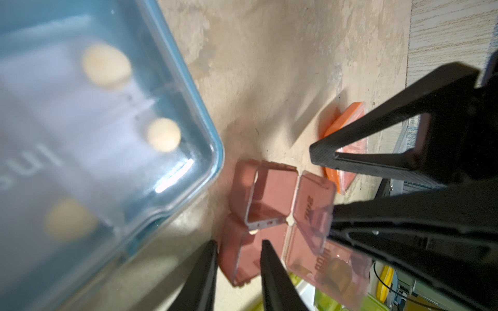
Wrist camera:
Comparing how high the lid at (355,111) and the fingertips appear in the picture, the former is higher.
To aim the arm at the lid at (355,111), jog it 107 mm right and 46 mm up.
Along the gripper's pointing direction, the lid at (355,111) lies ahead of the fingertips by 97 mm.
